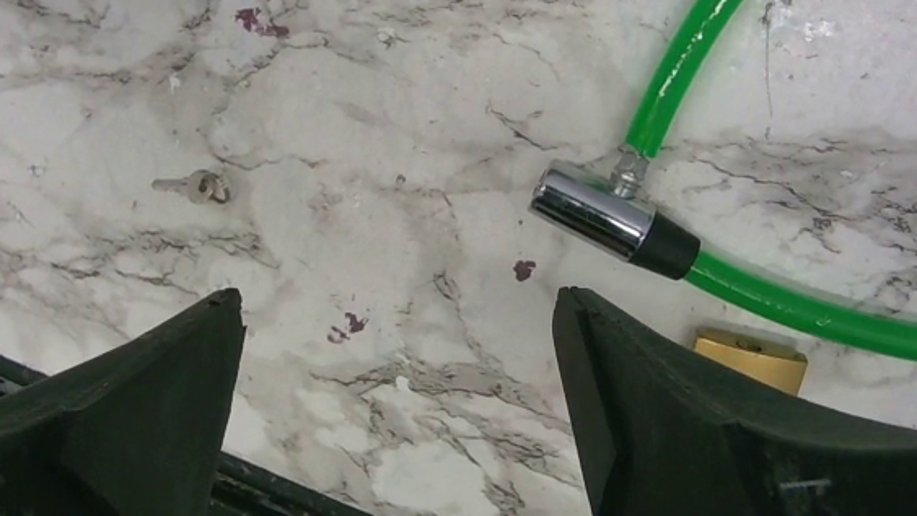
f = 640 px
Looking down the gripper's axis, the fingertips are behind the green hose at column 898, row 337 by 2 cm.
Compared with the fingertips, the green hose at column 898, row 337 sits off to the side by 16 cm right.
